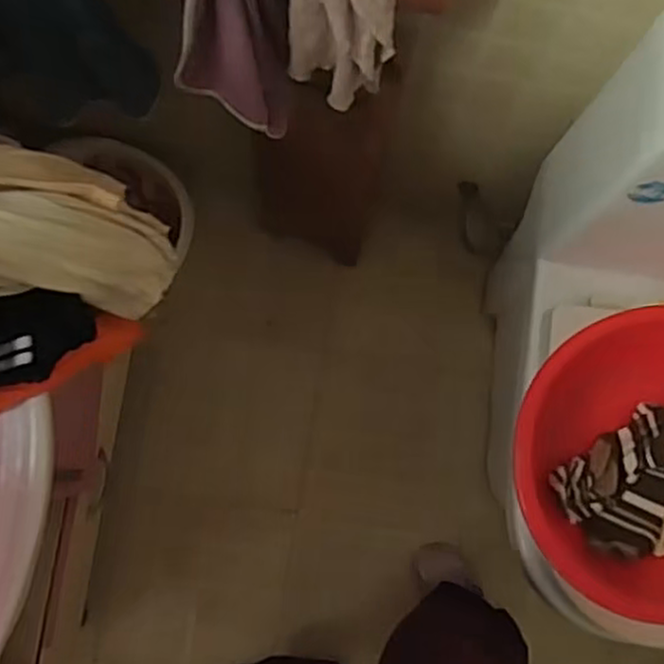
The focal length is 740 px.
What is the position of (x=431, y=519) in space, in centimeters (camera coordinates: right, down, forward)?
(16.7, 31.4, 121.2)

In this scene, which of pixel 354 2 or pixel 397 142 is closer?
pixel 354 2

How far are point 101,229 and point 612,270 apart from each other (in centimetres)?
63.1

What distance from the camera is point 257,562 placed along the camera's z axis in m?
1.251

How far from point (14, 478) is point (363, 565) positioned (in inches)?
30.93

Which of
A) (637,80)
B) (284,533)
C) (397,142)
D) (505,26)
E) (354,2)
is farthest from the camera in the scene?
(284,533)

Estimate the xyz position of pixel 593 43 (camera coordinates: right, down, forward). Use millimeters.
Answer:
(291, -319, 829)

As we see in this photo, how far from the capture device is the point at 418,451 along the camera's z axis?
48.44 inches

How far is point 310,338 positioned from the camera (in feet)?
4.197

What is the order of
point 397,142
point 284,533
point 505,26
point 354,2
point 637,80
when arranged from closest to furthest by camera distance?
point 354,2 → point 637,80 → point 505,26 → point 397,142 → point 284,533

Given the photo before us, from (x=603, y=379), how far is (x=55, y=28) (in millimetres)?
675

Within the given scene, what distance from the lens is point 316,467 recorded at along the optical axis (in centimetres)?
126.8

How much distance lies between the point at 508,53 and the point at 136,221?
50.6 cm

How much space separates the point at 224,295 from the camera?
1.277 m

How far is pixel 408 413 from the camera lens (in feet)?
4.063

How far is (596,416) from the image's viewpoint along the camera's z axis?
863mm

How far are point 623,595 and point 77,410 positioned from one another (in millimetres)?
716

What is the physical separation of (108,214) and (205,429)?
75.4 cm

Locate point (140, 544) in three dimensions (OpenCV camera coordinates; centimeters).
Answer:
(-31.7, 35.4, 122.5)

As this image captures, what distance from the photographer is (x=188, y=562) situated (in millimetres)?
1239

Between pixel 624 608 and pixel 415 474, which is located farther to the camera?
pixel 415 474

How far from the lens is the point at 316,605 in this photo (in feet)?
4.037

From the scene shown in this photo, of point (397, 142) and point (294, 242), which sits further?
point (294, 242)
